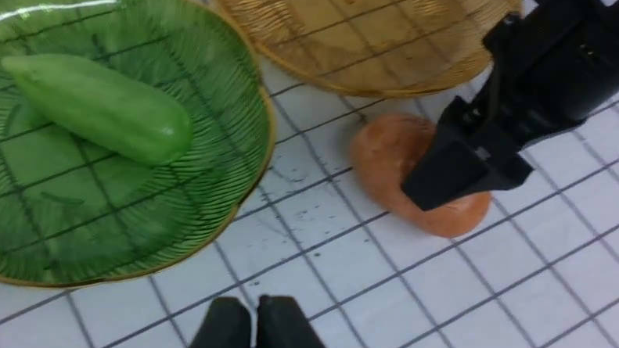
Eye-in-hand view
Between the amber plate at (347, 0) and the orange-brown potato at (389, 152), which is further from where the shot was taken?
The amber plate
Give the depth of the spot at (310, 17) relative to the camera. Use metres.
About 0.566 metres
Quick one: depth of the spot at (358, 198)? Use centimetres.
About 48.7 centimetres
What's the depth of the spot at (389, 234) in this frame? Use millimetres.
About 476 millimetres
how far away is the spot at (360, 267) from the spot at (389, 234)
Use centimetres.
About 3.3 centimetres
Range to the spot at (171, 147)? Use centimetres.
About 43.7 centimetres
